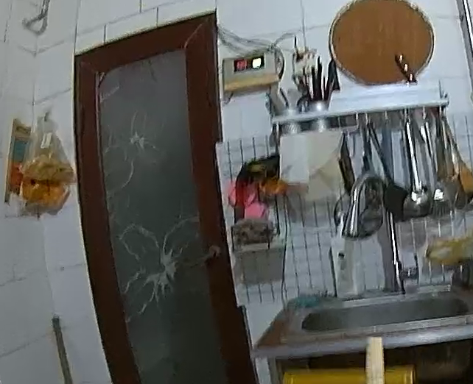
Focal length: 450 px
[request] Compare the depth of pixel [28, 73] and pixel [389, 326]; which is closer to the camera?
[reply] pixel [389, 326]
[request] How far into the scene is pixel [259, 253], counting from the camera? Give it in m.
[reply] 1.62 m
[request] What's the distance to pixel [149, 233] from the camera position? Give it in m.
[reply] 1.77 m
